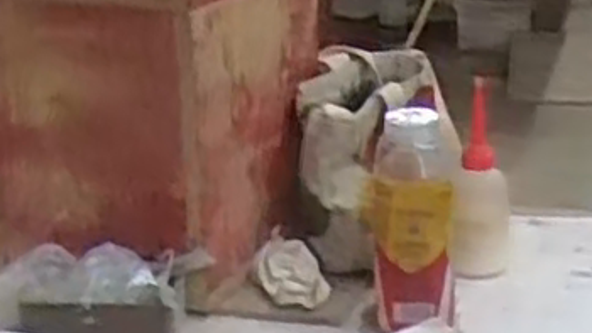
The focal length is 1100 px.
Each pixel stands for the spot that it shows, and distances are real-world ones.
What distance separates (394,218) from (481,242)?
7.06 inches

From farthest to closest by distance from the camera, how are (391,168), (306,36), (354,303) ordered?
(306,36) > (354,303) > (391,168)

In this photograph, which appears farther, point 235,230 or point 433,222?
point 235,230

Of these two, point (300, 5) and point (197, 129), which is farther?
point (300, 5)

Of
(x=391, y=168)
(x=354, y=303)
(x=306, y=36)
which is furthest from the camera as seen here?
(x=306, y=36)

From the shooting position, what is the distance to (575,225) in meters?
1.113

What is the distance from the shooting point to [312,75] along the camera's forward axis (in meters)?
1.098

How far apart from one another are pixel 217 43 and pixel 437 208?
0.232 meters

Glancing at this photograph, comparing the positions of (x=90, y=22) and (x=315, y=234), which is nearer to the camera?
(x=90, y=22)

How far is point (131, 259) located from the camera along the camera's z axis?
91.8cm

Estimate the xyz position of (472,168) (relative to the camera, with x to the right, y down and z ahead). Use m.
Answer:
(0.168, 0.002, 1.038)

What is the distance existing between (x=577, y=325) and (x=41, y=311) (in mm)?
440

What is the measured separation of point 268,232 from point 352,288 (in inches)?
4.17

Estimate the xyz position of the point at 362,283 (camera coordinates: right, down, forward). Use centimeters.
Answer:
(6.1, 10.6, 100.5)

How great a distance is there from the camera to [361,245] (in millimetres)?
998

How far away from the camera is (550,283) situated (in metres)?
1.008

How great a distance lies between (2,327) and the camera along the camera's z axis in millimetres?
884

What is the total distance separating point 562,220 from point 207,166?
1.305 feet

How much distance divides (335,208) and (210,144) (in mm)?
132

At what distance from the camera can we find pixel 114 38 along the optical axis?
0.911 metres

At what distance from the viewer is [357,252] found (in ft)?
3.277

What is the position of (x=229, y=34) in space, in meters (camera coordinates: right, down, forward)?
(-0.057, -0.113, 0.949)

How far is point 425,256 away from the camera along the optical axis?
0.905 metres
